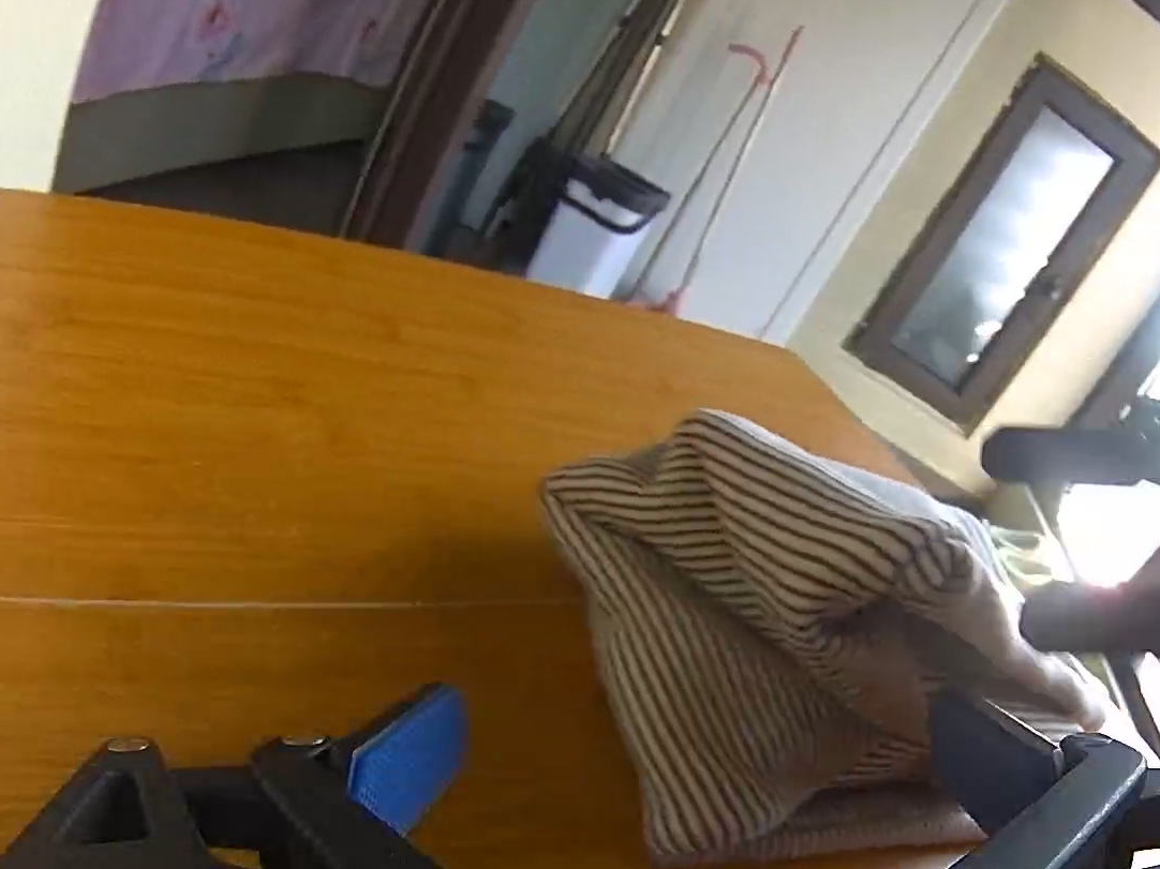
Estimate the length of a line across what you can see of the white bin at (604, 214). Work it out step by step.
Actual size ≈ 18.6 cm
Opposite edges: (554, 212), (637, 248)
Size in pixels = sqrt((637 - 554)^2 + (248 - 212)^2) = 90 px
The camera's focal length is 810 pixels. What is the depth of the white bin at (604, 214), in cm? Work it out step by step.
Distance from the camera = focal length * actual size / size in pixels = 810 * 18.6 / 90 = 167.4 cm
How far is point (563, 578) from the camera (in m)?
0.283
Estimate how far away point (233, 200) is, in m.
1.369
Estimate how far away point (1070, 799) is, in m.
0.083
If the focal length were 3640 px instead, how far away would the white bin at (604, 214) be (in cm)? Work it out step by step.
Distance from the camera = focal length * actual size / size in pixels = 3640 * 18.6 / 90 = 752.3 cm
